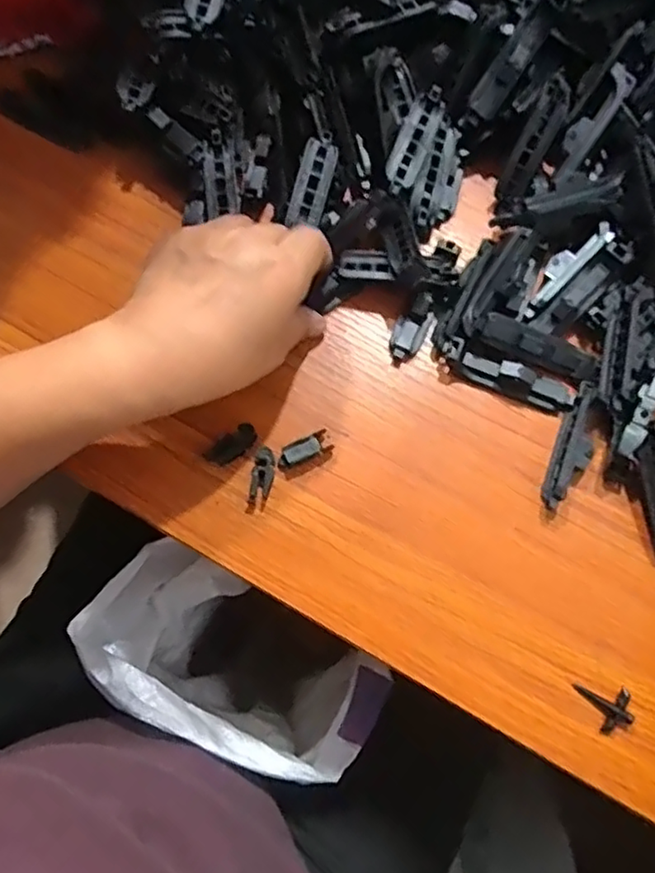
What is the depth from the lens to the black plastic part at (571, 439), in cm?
33.0
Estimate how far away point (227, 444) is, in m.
0.326
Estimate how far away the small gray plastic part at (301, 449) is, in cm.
33.2
